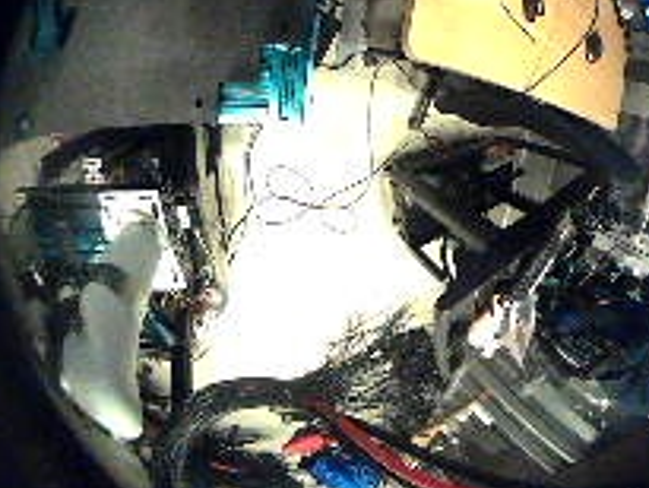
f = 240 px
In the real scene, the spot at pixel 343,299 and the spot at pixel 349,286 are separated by 11.4 centimeters, point to point.
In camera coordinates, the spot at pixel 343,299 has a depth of 169.3 centimeters.
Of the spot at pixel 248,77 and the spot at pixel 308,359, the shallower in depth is the spot at pixel 248,77.
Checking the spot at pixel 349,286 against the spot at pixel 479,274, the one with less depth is the spot at pixel 479,274.
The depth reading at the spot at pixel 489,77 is 27.5 centimeters.
